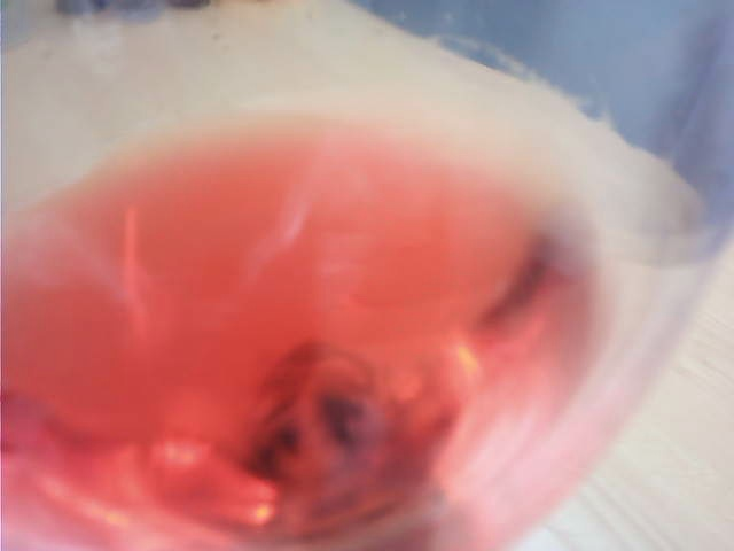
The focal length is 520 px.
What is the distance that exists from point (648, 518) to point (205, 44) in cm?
64.2

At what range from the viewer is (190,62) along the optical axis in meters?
0.592

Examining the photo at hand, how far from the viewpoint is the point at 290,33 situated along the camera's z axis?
2.284 feet

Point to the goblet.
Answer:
(344,320)

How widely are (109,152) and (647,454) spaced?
45.1 centimetres

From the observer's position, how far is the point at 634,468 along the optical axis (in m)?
0.289

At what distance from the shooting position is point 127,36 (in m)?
0.615

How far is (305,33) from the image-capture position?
704mm

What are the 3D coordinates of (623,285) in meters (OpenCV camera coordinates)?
(0.186, 0.008, 0.390)

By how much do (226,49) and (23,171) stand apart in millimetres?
309

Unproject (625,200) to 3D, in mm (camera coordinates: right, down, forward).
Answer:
(230, -67, 478)

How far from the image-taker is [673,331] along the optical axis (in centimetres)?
37.8

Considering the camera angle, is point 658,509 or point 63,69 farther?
point 63,69

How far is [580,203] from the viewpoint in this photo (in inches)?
18.37

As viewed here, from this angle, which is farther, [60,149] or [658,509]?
[60,149]

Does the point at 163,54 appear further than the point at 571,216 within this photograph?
Yes

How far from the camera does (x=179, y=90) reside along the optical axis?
539 millimetres

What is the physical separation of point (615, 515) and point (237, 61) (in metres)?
0.580
